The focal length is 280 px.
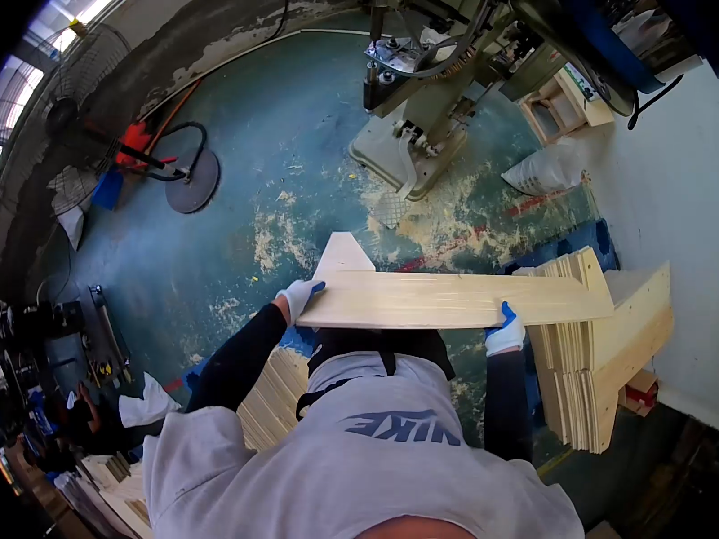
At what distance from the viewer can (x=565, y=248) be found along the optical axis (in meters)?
1.304

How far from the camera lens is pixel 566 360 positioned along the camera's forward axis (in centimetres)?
94.8

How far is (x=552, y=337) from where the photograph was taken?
1033 millimetres

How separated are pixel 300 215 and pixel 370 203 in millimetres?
369

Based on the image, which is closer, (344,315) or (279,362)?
(344,315)

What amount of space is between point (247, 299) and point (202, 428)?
1.245 metres

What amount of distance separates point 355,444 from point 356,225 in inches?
48.58

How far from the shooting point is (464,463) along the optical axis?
0.220m

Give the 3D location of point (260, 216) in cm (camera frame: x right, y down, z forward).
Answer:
(-52.9, -28.1, 138.4)

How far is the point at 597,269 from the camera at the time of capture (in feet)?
2.453

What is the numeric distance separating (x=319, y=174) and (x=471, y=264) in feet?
3.117

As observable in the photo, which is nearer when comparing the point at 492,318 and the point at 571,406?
the point at 492,318

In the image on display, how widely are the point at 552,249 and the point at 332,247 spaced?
1.263 metres

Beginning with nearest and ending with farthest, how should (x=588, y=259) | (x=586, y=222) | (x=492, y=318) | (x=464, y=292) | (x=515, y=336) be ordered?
(x=515, y=336), (x=492, y=318), (x=464, y=292), (x=588, y=259), (x=586, y=222)

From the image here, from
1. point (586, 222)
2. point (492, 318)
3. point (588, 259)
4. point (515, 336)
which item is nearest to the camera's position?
point (515, 336)

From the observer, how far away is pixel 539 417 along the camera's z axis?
133.3 centimetres

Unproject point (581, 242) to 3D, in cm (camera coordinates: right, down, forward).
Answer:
(137.2, -17.6, 129.2)

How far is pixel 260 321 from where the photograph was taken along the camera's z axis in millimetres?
447

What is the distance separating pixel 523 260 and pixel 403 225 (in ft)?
2.257

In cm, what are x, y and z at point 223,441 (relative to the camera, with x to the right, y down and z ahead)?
(-14.7, 18.1, 22.4)

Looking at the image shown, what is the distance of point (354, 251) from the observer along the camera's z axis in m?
0.834

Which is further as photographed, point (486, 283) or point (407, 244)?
point (407, 244)

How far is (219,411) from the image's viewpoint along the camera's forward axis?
0.273m
